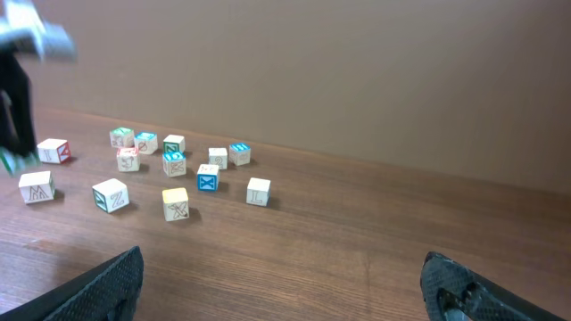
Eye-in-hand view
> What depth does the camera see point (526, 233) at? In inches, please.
Around 17.7 inches.
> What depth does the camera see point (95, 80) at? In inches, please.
Around 25.4 inches.
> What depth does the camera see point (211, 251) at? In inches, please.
Around 13.3 inches.
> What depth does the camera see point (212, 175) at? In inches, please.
Around 17.4 inches.
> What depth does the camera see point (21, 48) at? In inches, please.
Around 10.0 inches.
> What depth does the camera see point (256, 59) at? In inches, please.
Around 22.6 inches.
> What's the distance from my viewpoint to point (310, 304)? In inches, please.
It's roughly 11.5 inches from the lens.
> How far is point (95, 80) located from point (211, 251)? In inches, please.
Estimated: 21.2 inches.
